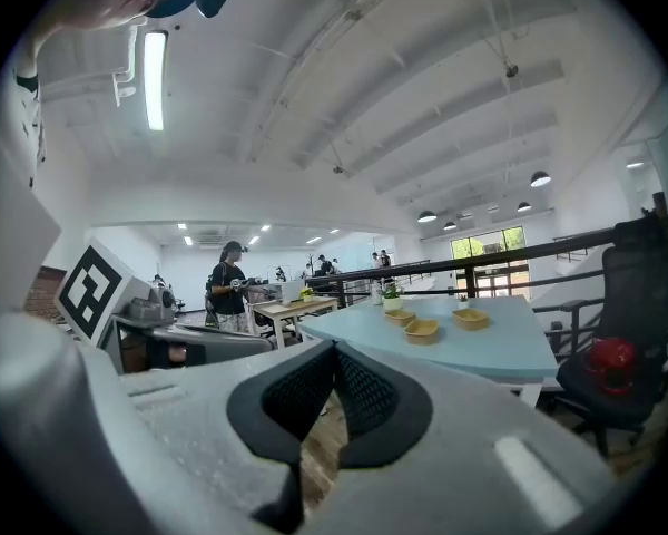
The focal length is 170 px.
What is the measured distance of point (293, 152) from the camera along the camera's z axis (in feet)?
9.879

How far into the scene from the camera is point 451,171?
373.7 centimetres

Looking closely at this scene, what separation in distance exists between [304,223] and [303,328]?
291.3 cm

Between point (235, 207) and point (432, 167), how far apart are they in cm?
476.5

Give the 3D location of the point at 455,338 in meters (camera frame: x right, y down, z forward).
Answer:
(0.437, 0.261, 0.507)

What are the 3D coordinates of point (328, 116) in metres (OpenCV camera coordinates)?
(-0.099, -2.563, 2.258)

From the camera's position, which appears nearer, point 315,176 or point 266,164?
point 266,164

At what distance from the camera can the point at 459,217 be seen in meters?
5.268

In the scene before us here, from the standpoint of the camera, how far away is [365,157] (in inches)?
143.20

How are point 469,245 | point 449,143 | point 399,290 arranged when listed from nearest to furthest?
point 399,290 → point 449,143 → point 469,245

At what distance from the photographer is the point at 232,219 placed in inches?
103.35

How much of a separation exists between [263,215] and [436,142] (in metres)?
4.165

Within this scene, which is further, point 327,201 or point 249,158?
point 327,201

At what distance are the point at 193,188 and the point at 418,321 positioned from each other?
3501 mm

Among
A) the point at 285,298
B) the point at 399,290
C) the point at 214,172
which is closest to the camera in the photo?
the point at 399,290

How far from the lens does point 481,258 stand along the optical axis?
0.912 meters

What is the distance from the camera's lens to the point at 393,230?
5.471 meters

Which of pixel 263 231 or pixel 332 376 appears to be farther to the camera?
pixel 263 231

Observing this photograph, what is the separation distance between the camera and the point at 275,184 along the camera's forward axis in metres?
3.140

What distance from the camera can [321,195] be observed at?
150.87 inches

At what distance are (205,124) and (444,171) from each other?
5.524m

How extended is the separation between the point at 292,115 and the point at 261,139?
646mm

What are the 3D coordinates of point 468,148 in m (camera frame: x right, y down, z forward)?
(3.290, -2.873, 2.881)
